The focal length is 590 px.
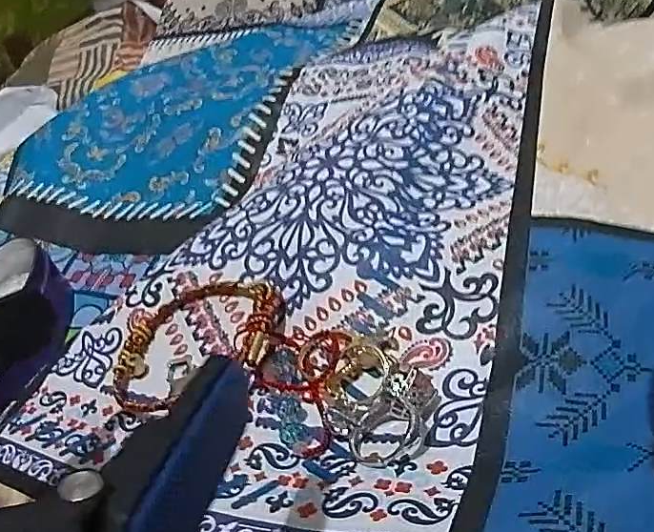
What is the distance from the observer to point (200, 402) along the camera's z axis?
0.327 feet

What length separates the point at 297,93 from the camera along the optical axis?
0.35 meters

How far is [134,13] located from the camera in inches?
40.64

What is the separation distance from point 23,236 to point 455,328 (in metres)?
0.30

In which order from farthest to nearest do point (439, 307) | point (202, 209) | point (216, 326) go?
1. point (202, 209)
2. point (216, 326)
3. point (439, 307)

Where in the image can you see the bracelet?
(195, 335)

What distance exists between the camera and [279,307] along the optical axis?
0.657ft

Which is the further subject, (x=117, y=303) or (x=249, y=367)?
(x=117, y=303)

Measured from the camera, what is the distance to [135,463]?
3.30 inches

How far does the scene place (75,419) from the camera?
0.19 m

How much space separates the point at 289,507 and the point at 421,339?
6.5 centimetres

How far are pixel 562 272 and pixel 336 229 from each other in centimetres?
8.1

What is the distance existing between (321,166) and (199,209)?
11.2 centimetres

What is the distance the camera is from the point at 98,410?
0.19m

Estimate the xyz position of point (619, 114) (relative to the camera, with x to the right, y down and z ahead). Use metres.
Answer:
(0.134, -0.069, 0.242)

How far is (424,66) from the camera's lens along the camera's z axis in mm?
272

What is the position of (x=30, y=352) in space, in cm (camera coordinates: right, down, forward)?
(-8.8, 2.6, 15.6)

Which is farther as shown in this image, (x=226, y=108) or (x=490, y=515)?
(x=226, y=108)
